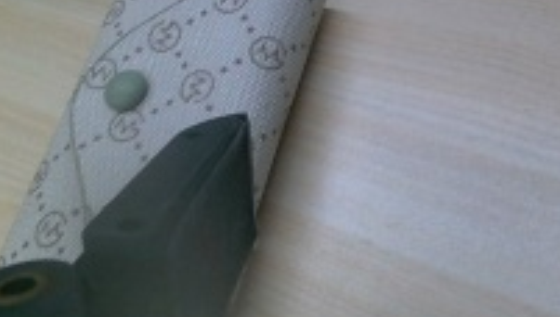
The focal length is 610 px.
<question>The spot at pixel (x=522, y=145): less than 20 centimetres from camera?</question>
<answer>yes</answer>
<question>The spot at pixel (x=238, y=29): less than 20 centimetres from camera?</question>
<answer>yes</answer>
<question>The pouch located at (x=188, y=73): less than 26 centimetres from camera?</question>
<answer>yes</answer>
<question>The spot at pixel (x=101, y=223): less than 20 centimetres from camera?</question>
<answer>yes</answer>
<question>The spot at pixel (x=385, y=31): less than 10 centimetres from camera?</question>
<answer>no</answer>
